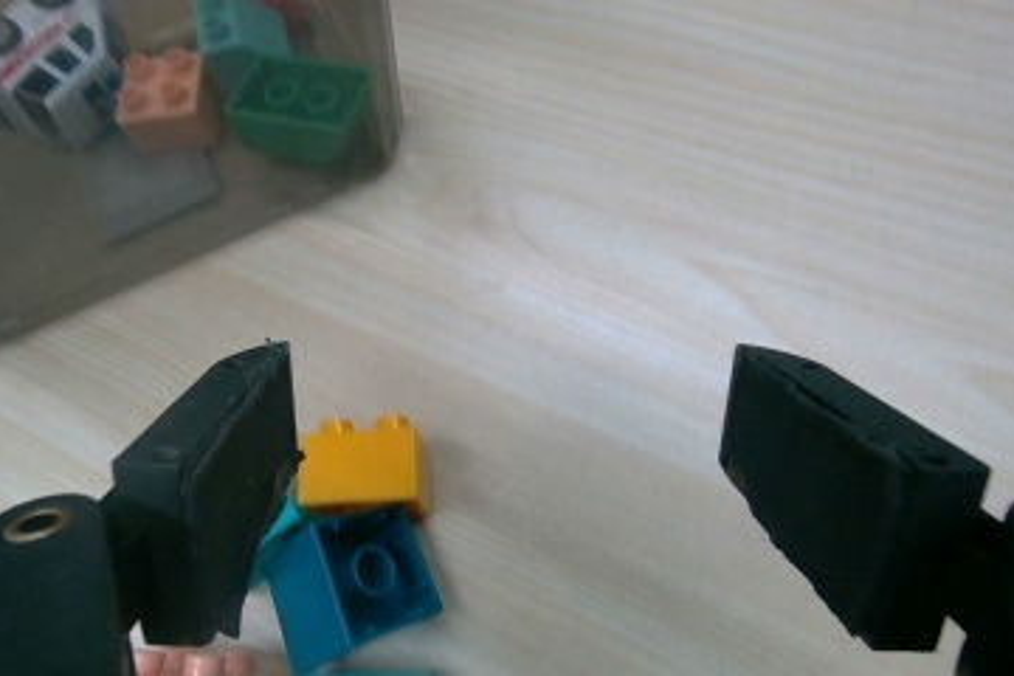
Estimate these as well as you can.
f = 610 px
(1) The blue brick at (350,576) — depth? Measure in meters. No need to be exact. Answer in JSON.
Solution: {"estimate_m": 0.16}
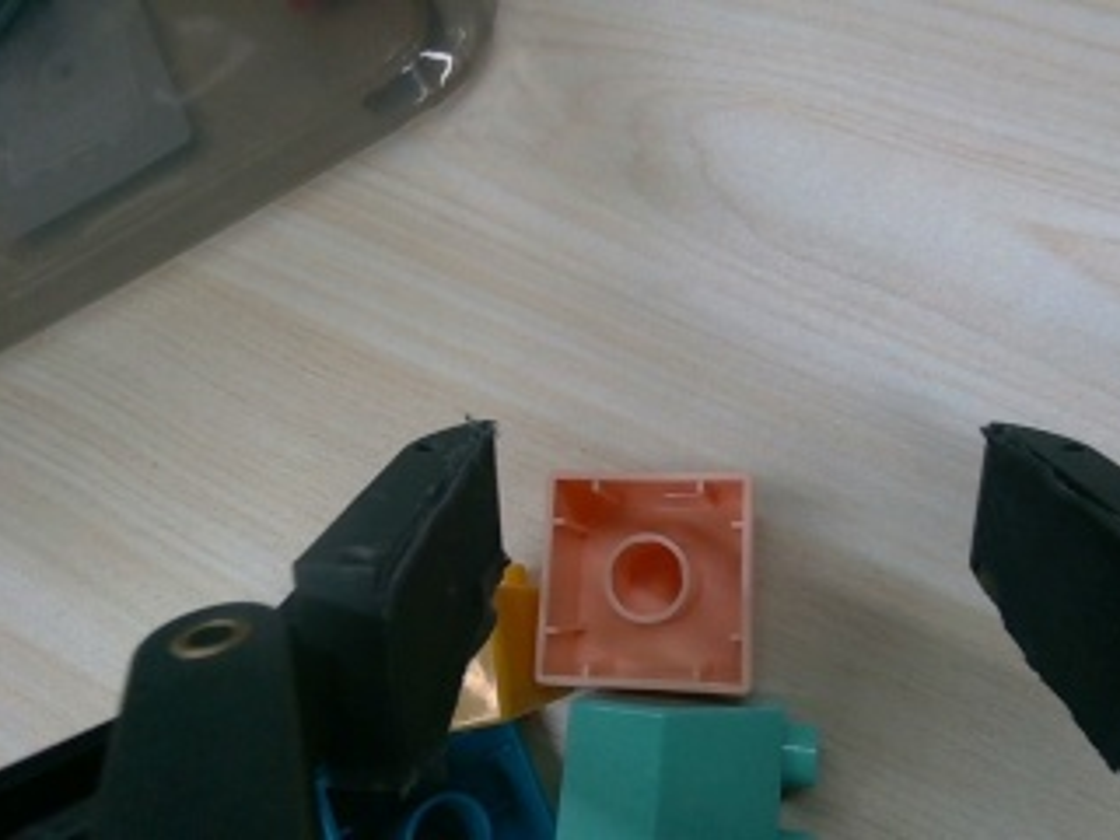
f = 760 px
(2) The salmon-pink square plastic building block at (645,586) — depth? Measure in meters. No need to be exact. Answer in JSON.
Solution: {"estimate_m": 0.12}
